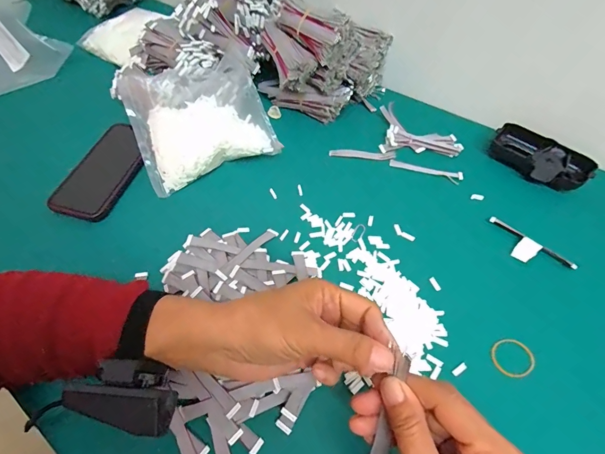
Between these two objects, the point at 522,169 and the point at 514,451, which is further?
the point at 522,169

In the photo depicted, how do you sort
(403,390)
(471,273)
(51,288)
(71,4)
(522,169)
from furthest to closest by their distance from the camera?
(71,4) → (522,169) → (471,273) → (51,288) → (403,390)

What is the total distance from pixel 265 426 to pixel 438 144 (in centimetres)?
40.0

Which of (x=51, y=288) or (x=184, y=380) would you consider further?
(x=184, y=380)

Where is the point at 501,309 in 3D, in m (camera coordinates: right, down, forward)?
(0.197, 0.083, 0.365)

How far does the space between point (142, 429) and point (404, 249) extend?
0.298 meters

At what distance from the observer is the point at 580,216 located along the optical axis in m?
0.423

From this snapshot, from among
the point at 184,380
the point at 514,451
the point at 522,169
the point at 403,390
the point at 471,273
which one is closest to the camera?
the point at 514,451

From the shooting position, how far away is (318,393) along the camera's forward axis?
298 millimetres

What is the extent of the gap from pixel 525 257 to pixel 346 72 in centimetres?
30.7

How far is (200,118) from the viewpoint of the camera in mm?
443

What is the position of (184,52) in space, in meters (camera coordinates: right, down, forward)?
(-0.149, -0.220, 0.423)

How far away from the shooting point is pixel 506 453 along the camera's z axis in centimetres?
18.3

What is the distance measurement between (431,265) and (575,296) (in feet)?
0.444

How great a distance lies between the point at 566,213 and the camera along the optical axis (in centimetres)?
42.5

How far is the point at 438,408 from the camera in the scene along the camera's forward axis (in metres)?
0.203

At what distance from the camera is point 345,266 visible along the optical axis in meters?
0.375

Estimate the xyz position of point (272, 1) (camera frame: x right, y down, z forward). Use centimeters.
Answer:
(-4.4, -32.1, 49.1)

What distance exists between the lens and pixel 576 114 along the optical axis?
20.56 inches

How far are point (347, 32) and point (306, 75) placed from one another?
68 mm

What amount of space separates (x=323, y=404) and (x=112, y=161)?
641mm

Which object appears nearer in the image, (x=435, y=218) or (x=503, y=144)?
(x=435, y=218)

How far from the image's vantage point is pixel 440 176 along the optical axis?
456mm
